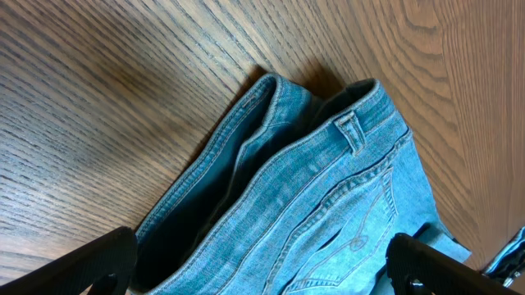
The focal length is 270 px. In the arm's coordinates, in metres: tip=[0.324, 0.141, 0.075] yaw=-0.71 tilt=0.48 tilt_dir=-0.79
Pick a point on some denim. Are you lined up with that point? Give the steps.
Denim: at (276, 220)
Where the gripper would land: (197, 142)
Error right in the picture ≈ 0.039 m
Error up in the picture ≈ -0.051 m
Picture right, in the arm's axes = (cos(yaw), sin(yaw)) = (cos(-0.71), sin(-0.71)) = (0.758, -0.652)
Picture up, in the arm's axes = (-sin(yaw), cos(yaw)) = (0.652, 0.758)
Move = error right · picture right + error up · picture up = 0.039 · (0.758, -0.652) + (-0.051) · (0.652, 0.758) = (-0.004, -0.064) m
New position = tip + move = (0.324, 0.141) + (-0.004, -0.064) = (0.320, 0.077) m
Distance to move = √((-0.004)² + (-0.064)²) = 0.064 m
Lined up (within 0.02 m)? 0.064 ≥ 0.02, so no
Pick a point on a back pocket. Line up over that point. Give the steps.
Back pocket: at (358, 205)
Where the gripper would land: (197, 142)
Error right in the picture ≈ 0.122 m
Error up in the picture ≈ -0.074 m
Picture right, in the arm's axes = (cos(yaw), sin(yaw)) = (cos(-0.71), sin(-0.71)) = (0.758, -0.652)
Picture up, in the arm's axes = (-sin(yaw), cos(yaw)) = (0.652, 0.758)
Move = error right · picture right + error up · picture up = 0.122 · (0.758, -0.652) + (-0.074) · (0.652, 0.758) = (0.044, -0.136) m
New position = tip + move = (0.324, 0.141) + (0.044, -0.136) = (0.368, 0.005) m
Distance to move = √(0.044² + (-0.136)²) = 0.143 m
Already lined up (within 0.02 m)? 0.143 ≥ 0.02, so no
